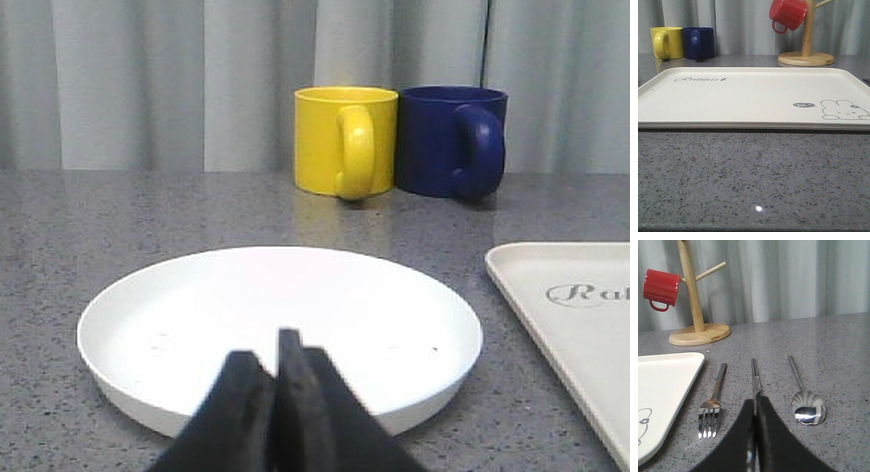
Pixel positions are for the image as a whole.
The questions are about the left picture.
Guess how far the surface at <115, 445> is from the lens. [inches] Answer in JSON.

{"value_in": 11.1}

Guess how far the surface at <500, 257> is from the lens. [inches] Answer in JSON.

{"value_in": 18.1}

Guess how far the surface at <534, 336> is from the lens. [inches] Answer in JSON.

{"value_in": 14.0}

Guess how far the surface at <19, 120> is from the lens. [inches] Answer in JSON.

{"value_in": 28.6}

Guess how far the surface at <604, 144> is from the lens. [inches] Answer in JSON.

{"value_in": 27.8}

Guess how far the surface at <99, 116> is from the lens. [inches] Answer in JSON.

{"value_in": 27.1}

